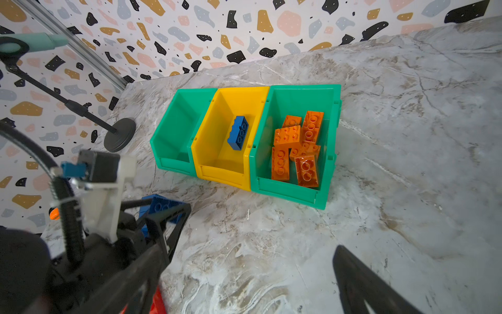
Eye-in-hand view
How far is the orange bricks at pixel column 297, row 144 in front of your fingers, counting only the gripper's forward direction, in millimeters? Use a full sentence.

The fingertips would draw even with the orange bricks at pixel column 297, row 144 after a forward move of 221 millimeters.

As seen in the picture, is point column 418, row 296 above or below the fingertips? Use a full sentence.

Point column 418, row 296 appears below the fingertips in the picture.

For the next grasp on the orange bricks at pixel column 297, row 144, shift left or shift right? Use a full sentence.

The orange bricks at pixel column 297, row 144 lies to the gripper's right.

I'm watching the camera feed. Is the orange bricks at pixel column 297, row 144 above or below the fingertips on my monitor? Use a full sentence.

The orange bricks at pixel column 297, row 144 appears above the fingertips in the image.

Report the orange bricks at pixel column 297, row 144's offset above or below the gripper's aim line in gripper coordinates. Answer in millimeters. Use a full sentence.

In the gripper frame, the vertical correction needed to align with the orange bricks at pixel column 297, row 144 is 31 millimeters down.

